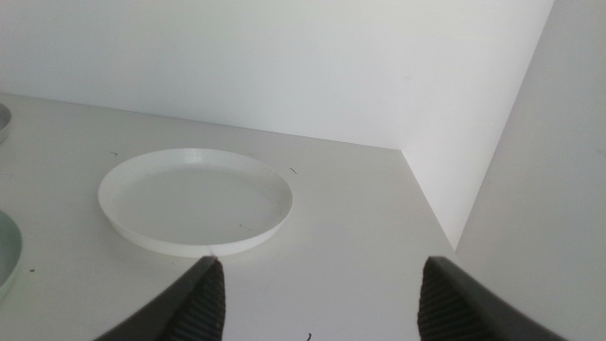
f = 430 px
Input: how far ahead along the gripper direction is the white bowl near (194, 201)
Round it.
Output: Roughly 0.31 meters ahead of the tips.
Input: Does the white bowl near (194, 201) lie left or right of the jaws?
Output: For the white bowl near (194, 201), it's left.
